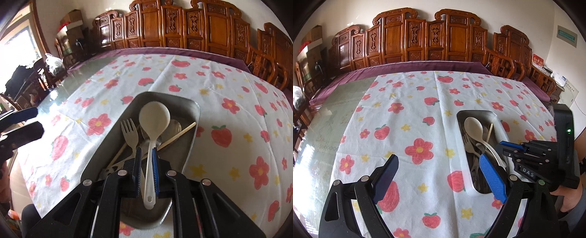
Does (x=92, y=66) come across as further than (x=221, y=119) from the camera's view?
Yes

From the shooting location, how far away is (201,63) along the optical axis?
1.292ft

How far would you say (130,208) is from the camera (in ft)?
0.454

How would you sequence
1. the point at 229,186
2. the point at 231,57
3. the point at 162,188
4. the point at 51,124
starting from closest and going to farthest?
1. the point at 162,188
2. the point at 229,186
3. the point at 51,124
4. the point at 231,57

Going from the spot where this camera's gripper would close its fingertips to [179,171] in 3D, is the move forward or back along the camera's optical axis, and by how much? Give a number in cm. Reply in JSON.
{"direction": "forward", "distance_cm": 3.6}

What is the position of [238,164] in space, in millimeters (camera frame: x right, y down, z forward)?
(171, 75, 145)

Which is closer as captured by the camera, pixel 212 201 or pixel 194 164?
pixel 212 201

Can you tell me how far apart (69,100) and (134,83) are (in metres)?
0.275

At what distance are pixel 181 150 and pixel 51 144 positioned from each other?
35.0 cm

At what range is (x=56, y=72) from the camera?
1.127 meters

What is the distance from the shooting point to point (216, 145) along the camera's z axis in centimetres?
18.0

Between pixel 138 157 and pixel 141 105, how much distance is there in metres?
0.139

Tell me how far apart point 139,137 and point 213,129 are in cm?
15.0

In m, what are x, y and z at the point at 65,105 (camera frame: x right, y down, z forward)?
(-0.313, -0.068, 0.356)

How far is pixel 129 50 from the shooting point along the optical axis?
1.059m

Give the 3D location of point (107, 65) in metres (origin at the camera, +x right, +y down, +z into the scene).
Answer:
(-0.210, -0.322, 0.537)

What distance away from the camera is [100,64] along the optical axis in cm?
58.2

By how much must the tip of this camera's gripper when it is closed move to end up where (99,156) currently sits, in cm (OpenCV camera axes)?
(-7.1, 1.4, 2.8)

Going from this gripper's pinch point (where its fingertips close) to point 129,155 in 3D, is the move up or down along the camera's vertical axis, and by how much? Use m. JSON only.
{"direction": "down", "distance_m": 0.020}

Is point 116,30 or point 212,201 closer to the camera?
point 212,201

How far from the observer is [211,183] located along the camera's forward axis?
6.3 centimetres

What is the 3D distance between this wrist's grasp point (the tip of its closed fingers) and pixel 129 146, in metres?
0.081

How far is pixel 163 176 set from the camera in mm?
79

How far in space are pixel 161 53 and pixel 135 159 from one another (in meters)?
0.988

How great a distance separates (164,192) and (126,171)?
3.2 cm

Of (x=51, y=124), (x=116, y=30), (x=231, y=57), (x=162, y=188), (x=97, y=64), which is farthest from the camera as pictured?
(x=116, y=30)

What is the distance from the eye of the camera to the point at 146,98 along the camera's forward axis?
8.67 inches
